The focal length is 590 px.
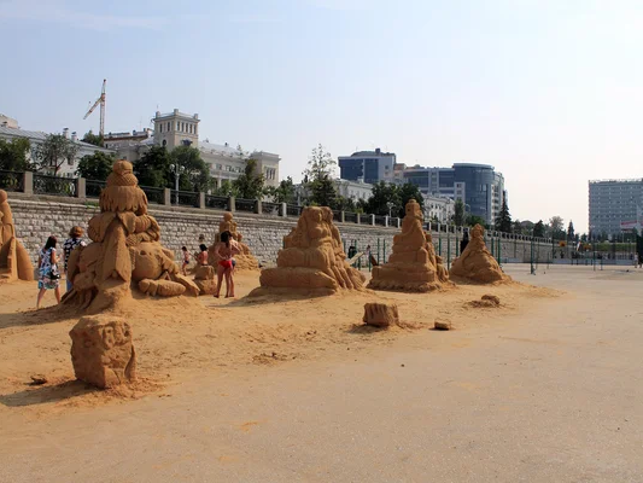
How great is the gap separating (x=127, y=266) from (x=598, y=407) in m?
6.33

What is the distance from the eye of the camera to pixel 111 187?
351 inches

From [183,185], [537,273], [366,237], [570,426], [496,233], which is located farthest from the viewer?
[496,233]

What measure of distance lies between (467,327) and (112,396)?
6.61 metres

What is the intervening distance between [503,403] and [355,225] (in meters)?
34.7

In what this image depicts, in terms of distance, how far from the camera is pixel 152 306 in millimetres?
8490

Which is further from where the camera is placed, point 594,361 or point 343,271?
point 343,271

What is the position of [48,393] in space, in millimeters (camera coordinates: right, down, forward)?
(-2452, 1362, 5287)

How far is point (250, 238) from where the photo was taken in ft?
98.3

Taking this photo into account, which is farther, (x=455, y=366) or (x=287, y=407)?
(x=455, y=366)

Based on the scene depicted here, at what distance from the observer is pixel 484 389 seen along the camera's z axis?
5763mm

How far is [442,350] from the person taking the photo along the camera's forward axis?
7.89 metres

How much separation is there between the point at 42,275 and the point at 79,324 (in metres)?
5.79

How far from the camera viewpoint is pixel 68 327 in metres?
7.86

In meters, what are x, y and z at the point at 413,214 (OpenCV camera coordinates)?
(2.51, -0.74, 16.13)

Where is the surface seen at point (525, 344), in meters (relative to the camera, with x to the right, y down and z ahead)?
(2.91, 1.47, 8.40)

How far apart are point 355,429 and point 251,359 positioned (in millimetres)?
2744

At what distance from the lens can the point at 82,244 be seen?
31.5 ft

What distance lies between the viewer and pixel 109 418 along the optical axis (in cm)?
469

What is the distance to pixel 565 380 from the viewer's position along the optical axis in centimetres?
614

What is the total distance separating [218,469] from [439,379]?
3091 millimetres

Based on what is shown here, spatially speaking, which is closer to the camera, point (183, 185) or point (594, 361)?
point (594, 361)

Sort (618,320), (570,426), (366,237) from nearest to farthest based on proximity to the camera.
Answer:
1. (570,426)
2. (618,320)
3. (366,237)
